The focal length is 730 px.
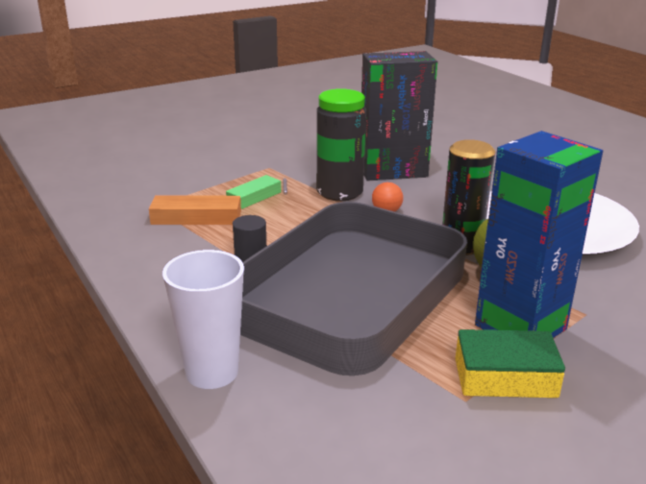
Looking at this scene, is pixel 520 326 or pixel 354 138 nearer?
pixel 520 326

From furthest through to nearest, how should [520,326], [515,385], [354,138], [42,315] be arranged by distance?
[42,315], [354,138], [520,326], [515,385]

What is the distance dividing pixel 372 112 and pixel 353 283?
1.042 feet

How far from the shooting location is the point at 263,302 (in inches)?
31.36

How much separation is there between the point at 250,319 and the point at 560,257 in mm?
307

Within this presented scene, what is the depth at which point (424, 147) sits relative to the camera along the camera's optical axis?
1.08 m

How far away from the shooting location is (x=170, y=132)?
4.195ft

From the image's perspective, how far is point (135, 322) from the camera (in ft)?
2.52

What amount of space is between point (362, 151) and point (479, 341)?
1.327 ft

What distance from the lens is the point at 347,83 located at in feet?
5.08

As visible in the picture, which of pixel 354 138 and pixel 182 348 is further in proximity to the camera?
pixel 354 138

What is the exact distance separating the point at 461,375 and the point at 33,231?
77.04 inches

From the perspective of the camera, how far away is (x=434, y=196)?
1.05 metres

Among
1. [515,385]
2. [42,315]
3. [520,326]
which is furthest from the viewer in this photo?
[42,315]

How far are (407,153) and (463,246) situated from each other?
0.29 metres

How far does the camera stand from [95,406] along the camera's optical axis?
5.237 feet

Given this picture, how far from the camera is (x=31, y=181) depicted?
1.09 meters

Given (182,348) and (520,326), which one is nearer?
(182,348)

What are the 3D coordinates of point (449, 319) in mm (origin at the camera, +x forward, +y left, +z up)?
(777, -135, -82)

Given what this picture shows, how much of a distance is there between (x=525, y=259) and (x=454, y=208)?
0.640ft

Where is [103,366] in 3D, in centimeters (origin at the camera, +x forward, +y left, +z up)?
(172.0, 52.0, -29.5)

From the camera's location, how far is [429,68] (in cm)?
102.7

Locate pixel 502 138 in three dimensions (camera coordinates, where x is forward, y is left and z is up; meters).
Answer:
(1.257, -0.309, 0.178)
